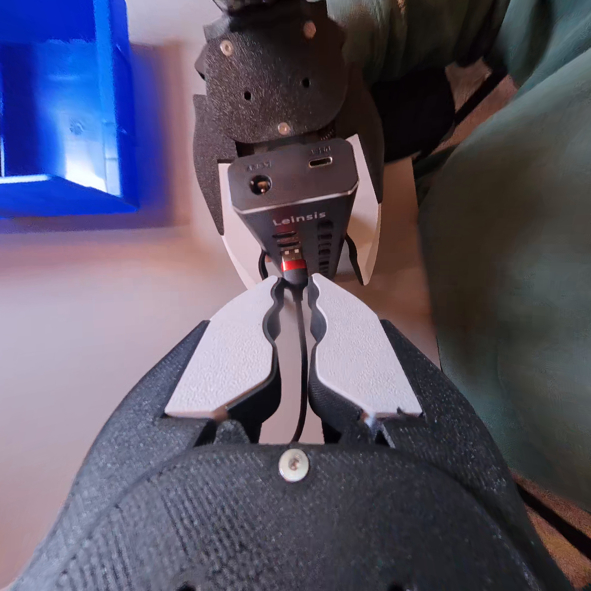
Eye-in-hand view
- what is distance of pixel (361,104) to the camera
- 13.2 cm
- Need depth of the usb plug near (291,259) from the camera.
- 13.8 cm
- What's the distance from my viewpoint to the hub near (292,188)?
- 9.4 cm
- Which one's nearer, pixel (112,66) or pixel (256,143)?
- pixel (256,143)
- Tell me if pixel (521,257) is beyond 47 cm from the camera.
- no
- what is distance between the usb plug near (291,259) and pixel (521,257)
- 19.5 cm
